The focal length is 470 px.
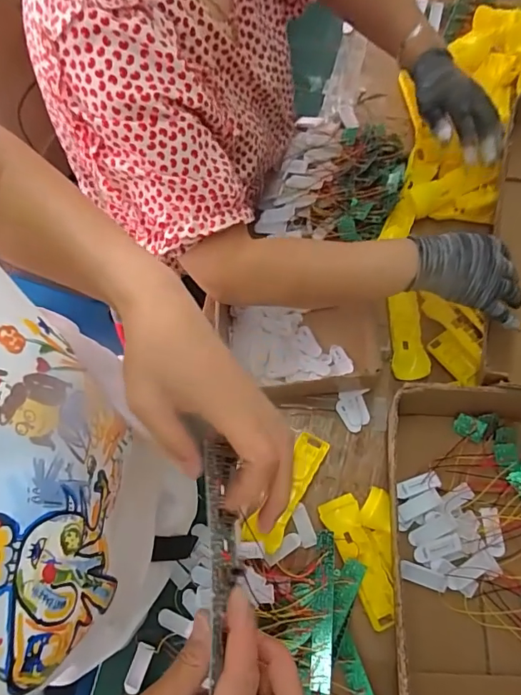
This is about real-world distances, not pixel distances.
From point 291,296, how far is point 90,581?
38.0cm

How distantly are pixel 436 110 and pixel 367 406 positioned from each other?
0.41 metres

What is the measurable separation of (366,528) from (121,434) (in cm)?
40.2

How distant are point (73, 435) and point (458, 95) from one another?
27.07 inches

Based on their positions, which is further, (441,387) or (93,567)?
(441,387)

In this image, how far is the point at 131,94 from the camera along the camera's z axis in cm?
46.1

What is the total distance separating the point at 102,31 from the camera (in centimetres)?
44.4

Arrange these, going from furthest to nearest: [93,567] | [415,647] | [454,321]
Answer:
[454,321] → [415,647] → [93,567]

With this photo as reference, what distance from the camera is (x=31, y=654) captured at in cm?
19.9

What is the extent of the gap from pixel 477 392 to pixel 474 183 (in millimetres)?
347

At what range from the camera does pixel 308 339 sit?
2.236 feet

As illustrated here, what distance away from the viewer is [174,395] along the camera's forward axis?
271mm

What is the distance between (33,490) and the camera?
213 millimetres

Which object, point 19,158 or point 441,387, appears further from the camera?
point 441,387

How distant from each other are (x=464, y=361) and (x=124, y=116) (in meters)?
0.51

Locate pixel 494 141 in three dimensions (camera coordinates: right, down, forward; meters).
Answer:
(0.324, -0.268, 0.699)

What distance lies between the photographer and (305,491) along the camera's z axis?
59.4cm

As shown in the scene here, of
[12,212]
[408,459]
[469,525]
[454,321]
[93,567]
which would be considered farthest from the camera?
[454,321]

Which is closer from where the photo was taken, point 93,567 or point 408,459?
point 93,567

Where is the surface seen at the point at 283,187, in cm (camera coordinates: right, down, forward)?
(3.6, -22.9, 77.1)

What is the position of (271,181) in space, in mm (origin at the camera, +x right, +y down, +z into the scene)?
(19, -244, 789)

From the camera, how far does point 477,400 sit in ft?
1.84

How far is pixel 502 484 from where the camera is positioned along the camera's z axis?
0.55 metres
